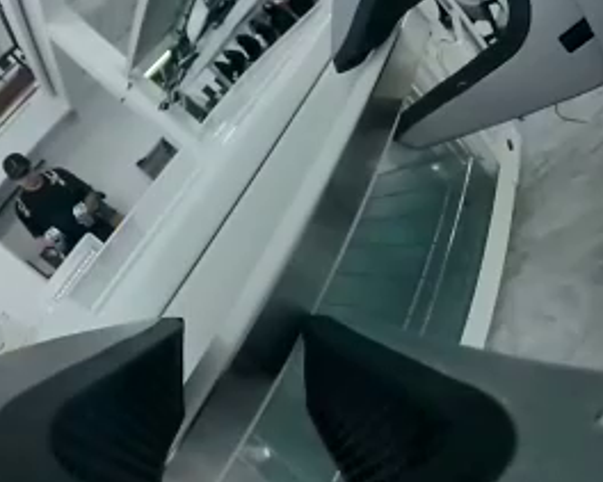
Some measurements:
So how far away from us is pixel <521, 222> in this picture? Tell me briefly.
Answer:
In this image, the depth of pixel <521, 222> is roughly 33 cm.
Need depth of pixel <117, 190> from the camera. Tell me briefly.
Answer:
The camera is separated from pixel <117, 190> by 520 cm.
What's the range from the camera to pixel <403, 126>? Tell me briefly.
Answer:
Pixel <403, 126> is at a depth of 15 cm.
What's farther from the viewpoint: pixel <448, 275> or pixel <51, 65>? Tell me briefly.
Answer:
Looking at pixel <448, 275> and pixel <51, 65>, the one further back is pixel <51, 65>.
